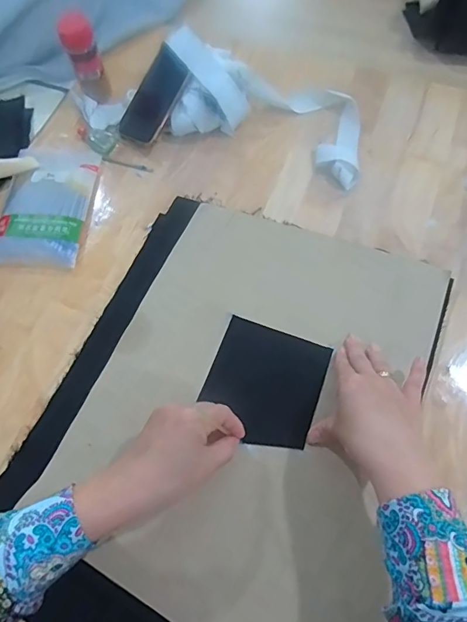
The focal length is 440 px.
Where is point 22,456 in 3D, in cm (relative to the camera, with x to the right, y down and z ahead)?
(-21.5, 14.9, 45.0)

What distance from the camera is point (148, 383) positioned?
0.47 meters

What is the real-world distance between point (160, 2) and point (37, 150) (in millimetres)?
325

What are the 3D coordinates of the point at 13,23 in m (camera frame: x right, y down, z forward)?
(-0.315, -0.412, 0.631)

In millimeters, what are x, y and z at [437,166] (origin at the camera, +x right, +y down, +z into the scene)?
(262, -186, 567)

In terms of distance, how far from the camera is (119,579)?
1.302 ft

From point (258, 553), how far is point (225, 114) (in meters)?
0.52

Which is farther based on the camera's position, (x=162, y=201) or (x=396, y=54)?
(x=396, y=54)

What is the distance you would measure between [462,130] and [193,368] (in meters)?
0.47

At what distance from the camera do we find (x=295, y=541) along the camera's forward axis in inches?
15.86

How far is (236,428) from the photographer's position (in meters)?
0.40

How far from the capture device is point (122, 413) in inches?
17.89

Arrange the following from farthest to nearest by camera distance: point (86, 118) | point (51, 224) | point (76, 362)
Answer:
point (86, 118) > point (51, 224) > point (76, 362)

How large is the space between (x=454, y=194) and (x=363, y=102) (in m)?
0.18

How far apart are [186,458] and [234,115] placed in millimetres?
454

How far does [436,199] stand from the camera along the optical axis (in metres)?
0.55

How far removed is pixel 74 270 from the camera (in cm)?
53.2

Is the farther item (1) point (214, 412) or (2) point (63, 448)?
(2) point (63, 448)

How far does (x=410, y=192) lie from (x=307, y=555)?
1.416ft

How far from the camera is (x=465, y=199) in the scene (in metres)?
0.55

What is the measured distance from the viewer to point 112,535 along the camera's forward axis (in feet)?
1.34

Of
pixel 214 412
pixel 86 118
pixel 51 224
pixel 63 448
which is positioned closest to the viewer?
pixel 214 412

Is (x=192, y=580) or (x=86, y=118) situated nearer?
(x=192, y=580)
